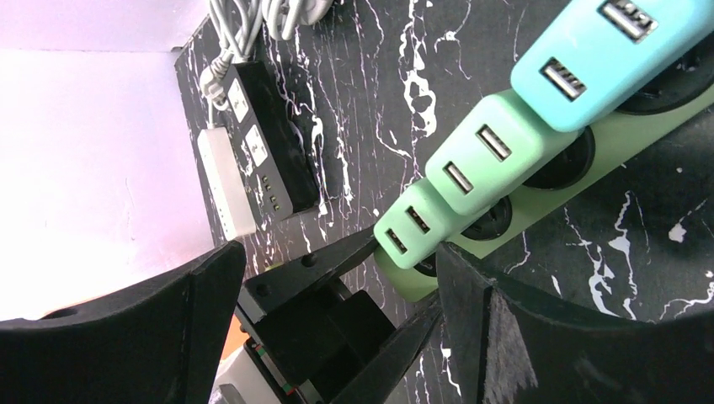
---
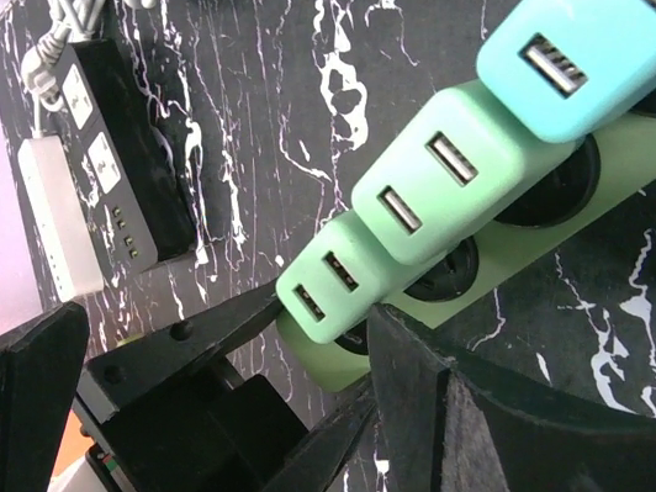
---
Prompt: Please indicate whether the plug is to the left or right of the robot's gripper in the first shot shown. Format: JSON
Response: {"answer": "right"}

